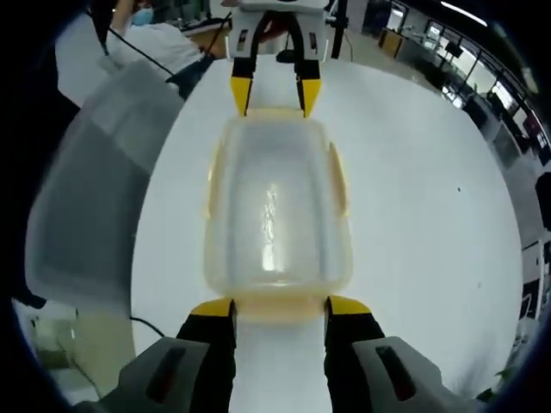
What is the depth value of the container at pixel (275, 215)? 20.1 cm
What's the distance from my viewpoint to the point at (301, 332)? 16.9 cm
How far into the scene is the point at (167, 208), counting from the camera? 22.3 cm
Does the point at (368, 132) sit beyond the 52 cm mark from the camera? no
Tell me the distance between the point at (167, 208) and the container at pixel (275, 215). 15.5 cm
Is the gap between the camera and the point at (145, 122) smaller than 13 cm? no
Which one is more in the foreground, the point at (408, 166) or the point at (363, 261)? the point at (363, 261)
